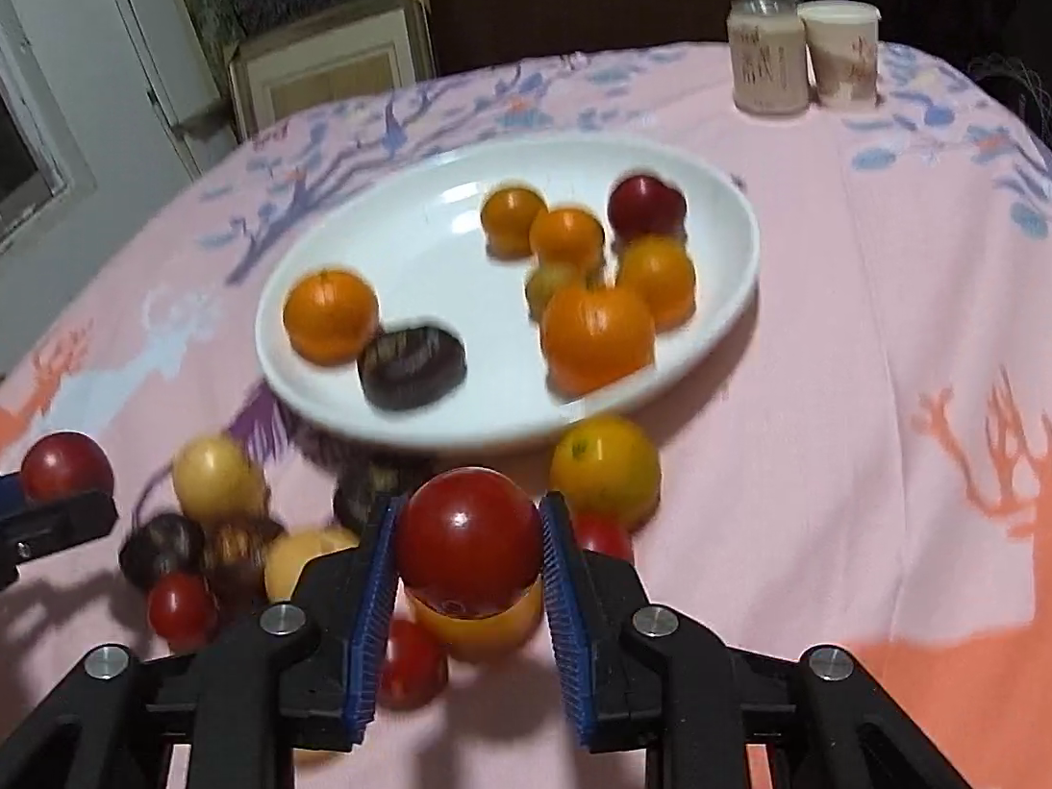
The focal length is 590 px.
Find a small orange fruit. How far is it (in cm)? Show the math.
Position in the image: (331, 309)
Edge pixels: (299, 354), (360, 277)
Size in pixels = sqrt((360 - 299)**2 + (354 - 277)**2) = 98 px
Physical size ~ 4.8 cm
Depth = focal length * physical size / size in pixels = 590 * 4.8 / 98 = 28.9 cm
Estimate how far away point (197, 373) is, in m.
0.343
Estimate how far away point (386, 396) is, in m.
0.249
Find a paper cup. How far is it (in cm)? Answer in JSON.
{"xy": [839, 28], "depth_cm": 33.7}
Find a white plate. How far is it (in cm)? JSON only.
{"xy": [411, 235], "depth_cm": 37.3}
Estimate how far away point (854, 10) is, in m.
0.339
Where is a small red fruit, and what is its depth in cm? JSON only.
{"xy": [416, 674], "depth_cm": 15.5}
